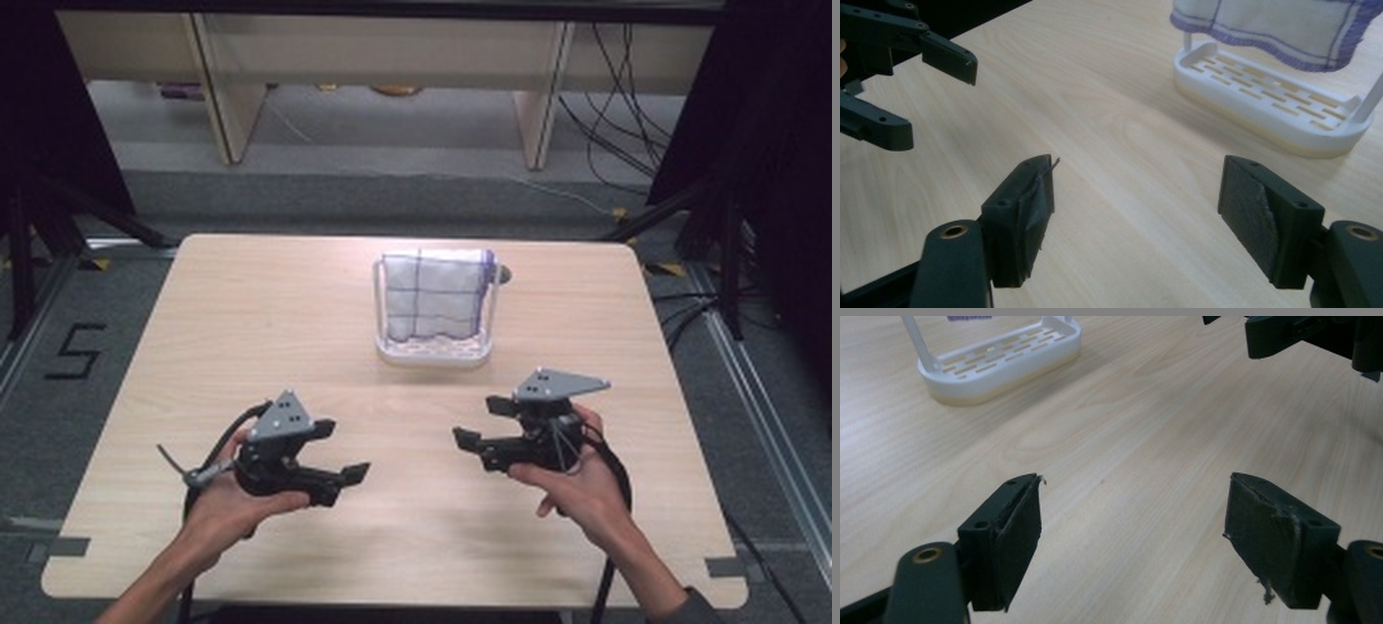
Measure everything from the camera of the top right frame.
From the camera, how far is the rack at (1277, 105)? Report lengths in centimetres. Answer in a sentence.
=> The distance between the lens and the rack at (1277, 105) is 23.2 cm.
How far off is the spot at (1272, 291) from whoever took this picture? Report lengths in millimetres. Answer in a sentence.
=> From the viewpoint of this photo, the spot at (1272, 291) is 159 mm away.
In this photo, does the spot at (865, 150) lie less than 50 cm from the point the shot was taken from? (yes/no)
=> yes
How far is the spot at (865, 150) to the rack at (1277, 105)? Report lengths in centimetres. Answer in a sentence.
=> The 3D distance between the spot at (865, 150) and the rack at (1277, 105) comes to 42.1 cm.
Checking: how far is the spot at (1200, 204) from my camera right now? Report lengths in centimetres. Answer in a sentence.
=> Seen from the camera, the spot at (1200, 204) lies at a depth of 20.1 cm.
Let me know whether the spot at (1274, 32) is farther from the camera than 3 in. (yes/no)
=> yes
